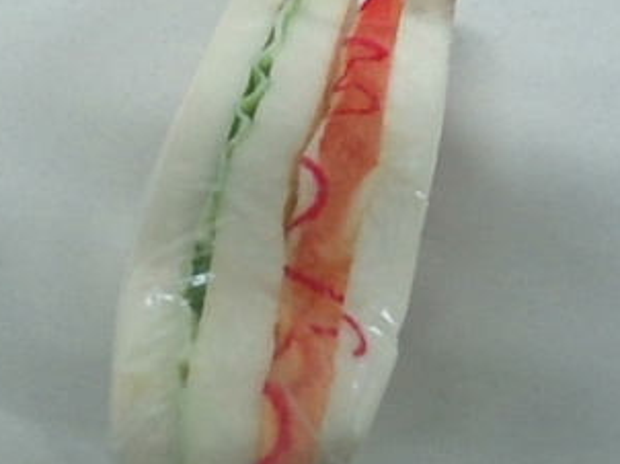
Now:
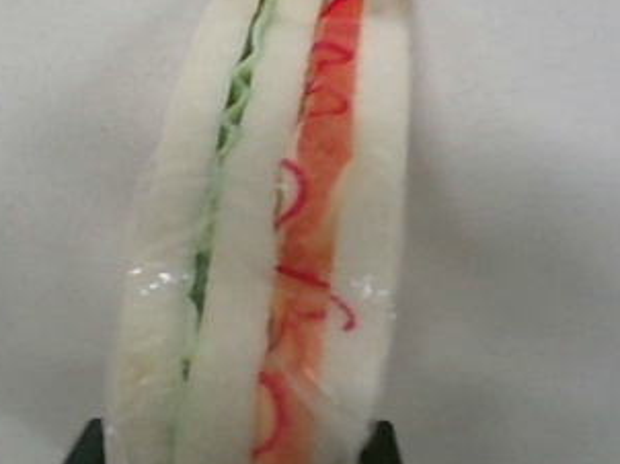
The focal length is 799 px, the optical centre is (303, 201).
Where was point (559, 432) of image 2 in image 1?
[565, 357]
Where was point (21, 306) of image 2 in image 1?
[58, 267]
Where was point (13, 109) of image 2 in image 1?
[41, 82]
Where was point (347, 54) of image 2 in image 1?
moved
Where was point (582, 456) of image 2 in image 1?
[588, 379]
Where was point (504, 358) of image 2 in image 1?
[509, 289]
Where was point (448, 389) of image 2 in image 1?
[459, 321]
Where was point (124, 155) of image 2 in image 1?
[146, 118]
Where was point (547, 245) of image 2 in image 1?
[544, 180]
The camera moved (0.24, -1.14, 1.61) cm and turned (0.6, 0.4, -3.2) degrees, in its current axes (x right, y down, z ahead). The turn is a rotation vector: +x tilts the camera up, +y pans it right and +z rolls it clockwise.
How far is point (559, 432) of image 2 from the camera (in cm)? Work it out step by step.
Match in image 1: (565, 357)
Lens distortion: small
Corrected for the turn = (565, 357) rotated by (-0.6, -0.4, 3.2) degrees = (550, 380)
Disparity in y = 380 - 432 = -52 px
Pixels from centre = 380 - 201 = 179 px
Depth = (focal length * move down - pixels from centre * move ahead) / disparity = (799 * (-1.14) - 179 * 1.61) / (-52) = (-910.86 - 288.19) / (-52) = -1199.05 / (-52) = 23.1 cm
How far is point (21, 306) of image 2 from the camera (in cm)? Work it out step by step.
Match in image 1: (58, 267)
Lens distortion: small
Corrected for the turn = (58, 267) rotated by (-0.6, -0.4, 3.2) degrees = (48, 262)
Disparity in y = 262 - 306 = -44 px
Pixels from centre = 262 - 201 = 61 px
Depth = (focal length * move down - pixels from centre * move ahead) / disparity = (799 * (-1.14) - 61 * 1.61) / (-44) = (-910.86 - 98.21) / (-44) = -1009.07 / (-44) = 22.9 cm
